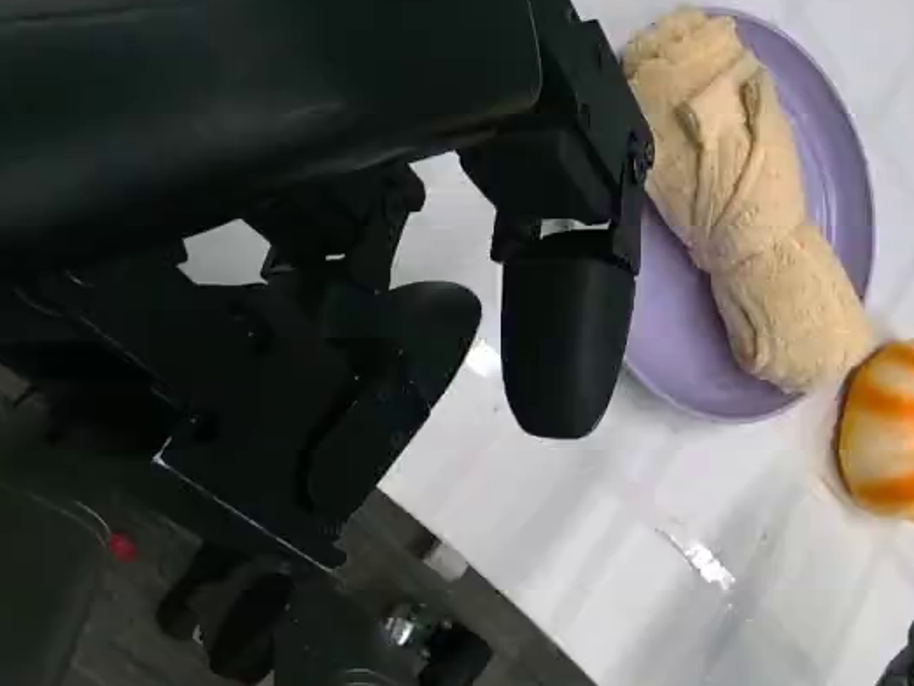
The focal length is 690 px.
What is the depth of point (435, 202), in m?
0.275
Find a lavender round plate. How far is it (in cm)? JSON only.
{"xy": [676, 352], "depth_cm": 33.0}
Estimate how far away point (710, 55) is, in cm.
29.4
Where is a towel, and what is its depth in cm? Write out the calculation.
Location: (724, 181)
Opposite edges: (664, 18), (810, 390)
Size in the image = √((810 − 664)² + (390 − 18)²) = 400 px
Physical size ≈ 18.5 cm
Distance from the camera = focal length × physical size ÷ size in the image = 690 × 18.5 ÷ 400 = 31.9 cm
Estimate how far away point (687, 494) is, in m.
0.338
